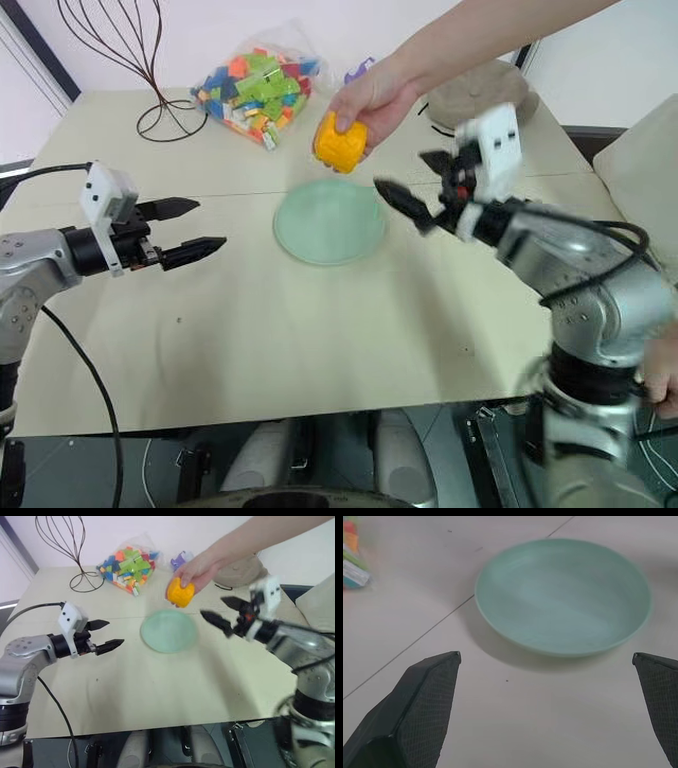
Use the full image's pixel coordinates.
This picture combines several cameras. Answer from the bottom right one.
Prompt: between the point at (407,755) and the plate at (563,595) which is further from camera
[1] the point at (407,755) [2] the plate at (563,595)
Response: 2

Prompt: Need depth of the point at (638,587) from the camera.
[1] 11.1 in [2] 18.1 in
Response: 1

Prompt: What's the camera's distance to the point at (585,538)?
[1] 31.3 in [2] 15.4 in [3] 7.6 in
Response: 2

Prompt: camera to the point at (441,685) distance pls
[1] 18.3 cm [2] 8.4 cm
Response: 2

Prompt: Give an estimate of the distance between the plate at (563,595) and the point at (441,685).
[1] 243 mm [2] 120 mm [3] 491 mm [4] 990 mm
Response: 1

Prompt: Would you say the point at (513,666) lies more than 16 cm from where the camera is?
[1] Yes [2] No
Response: 1

